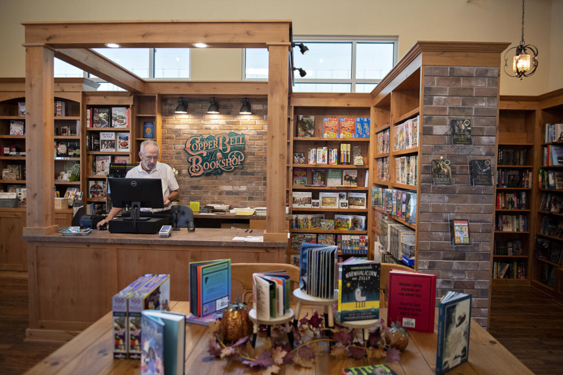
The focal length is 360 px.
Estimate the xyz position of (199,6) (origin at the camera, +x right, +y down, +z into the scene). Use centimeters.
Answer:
(-142, -315, 626)

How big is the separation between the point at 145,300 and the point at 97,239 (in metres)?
2.21

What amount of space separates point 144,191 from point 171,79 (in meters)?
3.76

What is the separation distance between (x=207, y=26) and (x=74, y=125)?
403 centimetres

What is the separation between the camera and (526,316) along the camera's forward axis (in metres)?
4.16

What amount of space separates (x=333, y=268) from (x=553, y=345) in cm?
329

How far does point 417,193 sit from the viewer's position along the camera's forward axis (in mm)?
3076

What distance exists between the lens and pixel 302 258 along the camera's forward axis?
1528 millimetres

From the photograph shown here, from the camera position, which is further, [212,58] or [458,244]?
[212,58]

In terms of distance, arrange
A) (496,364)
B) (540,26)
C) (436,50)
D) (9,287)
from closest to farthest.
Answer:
1. (496,364)
2. (436,50)
3. (9,287)
4. (540,26)

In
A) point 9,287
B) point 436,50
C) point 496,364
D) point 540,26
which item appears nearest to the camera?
point 496,364

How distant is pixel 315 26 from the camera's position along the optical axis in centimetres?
618

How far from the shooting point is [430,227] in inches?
121

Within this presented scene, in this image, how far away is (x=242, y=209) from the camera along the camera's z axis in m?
5.73

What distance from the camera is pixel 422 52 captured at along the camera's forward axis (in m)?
3.04

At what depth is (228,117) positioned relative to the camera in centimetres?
600

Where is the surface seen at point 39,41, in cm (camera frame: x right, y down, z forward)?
(-222, -133, 330)

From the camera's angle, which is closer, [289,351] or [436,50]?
[289,351]

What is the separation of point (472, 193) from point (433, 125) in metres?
0.66

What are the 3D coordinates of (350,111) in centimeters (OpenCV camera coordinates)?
(111, -124, 584)

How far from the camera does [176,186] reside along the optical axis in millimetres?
4348

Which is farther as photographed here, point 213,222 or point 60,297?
point 213,222

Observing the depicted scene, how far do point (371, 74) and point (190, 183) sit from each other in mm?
3667
